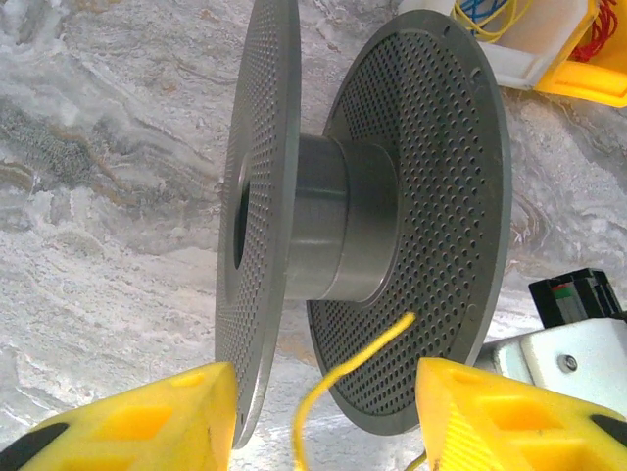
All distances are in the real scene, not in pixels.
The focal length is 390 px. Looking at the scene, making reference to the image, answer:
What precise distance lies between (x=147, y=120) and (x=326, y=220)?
179 mm

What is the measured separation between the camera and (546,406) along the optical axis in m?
0.067

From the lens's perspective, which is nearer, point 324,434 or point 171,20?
point 171,20

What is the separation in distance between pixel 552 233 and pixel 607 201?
0.285ft

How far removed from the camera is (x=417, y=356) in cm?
14.4

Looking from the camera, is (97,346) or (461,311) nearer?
(461,311)

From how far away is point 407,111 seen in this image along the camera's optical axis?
0.540 ft

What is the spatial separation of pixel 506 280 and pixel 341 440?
20.5 centimetres

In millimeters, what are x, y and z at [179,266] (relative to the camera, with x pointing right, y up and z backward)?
(-97, -21, -268)

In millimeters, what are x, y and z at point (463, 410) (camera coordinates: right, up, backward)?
(25, -30, -66)

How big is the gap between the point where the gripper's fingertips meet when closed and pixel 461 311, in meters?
0.055

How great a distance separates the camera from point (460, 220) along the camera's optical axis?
128 mm

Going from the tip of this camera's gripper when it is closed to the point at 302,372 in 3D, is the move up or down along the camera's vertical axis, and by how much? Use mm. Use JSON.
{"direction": "down", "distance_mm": 69}

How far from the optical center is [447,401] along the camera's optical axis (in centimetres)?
7.3

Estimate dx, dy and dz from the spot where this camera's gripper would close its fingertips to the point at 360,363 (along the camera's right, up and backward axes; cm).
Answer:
(1.8, -2.5, -8.8)

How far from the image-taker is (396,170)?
0.167 m

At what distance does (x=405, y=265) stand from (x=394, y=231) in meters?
0.016

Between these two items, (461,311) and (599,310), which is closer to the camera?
(461,311)

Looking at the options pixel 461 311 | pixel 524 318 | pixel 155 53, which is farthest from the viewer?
pixel 524 318

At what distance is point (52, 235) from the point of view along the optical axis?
0.245m

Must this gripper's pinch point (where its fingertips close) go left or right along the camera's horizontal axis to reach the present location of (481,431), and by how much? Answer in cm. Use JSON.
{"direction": "right", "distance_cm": 2.4}

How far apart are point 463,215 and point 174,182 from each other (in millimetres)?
208

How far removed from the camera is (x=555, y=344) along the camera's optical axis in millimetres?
122

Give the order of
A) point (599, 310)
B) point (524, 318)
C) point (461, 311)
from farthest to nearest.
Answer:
point (524, 318) > point (599, 310) > point (461, 311)

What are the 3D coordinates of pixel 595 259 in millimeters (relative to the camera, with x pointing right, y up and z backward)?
(287, -24, -394)

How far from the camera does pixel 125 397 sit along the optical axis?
73 millimetres

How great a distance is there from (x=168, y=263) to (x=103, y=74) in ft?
0.443
